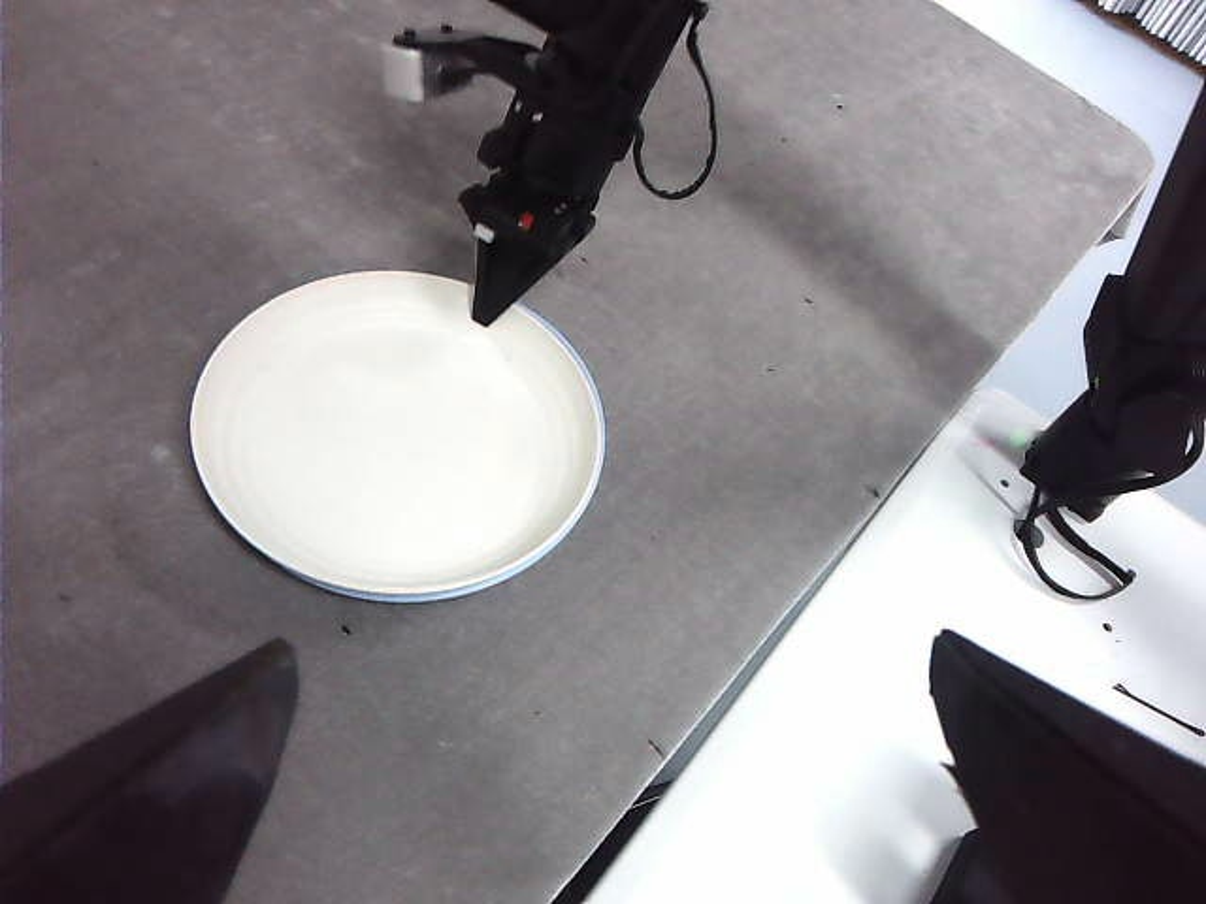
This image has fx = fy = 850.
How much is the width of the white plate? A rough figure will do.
217 mm
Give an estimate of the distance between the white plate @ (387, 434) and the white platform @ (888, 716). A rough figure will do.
308 mm
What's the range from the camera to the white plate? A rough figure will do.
473 mm
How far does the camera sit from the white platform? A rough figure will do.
450 mm
